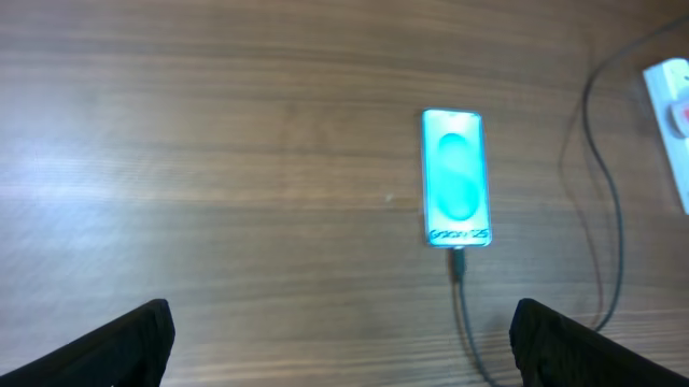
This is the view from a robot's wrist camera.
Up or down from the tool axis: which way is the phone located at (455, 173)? down
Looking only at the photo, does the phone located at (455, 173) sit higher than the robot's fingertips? yes
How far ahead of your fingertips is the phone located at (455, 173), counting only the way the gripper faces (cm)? 27.0
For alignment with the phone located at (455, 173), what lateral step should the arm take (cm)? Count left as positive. -11.7
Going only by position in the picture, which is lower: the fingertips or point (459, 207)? the fingertips
